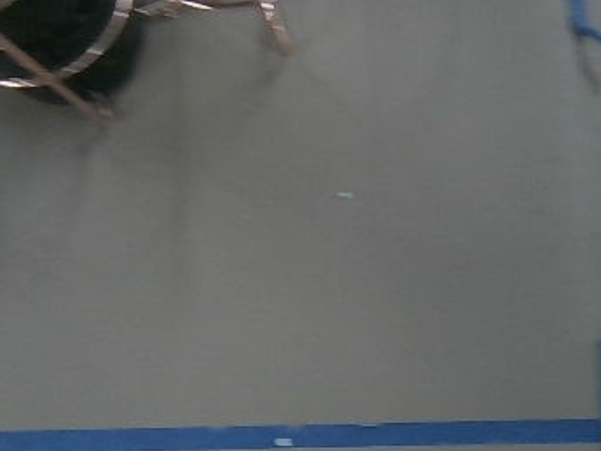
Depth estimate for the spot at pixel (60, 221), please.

I'd estimate 36.3 centimeters.

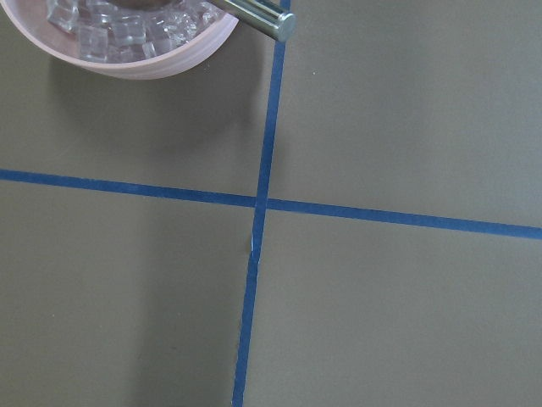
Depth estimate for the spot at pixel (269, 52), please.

I'd estimate 36.7 centimeters.

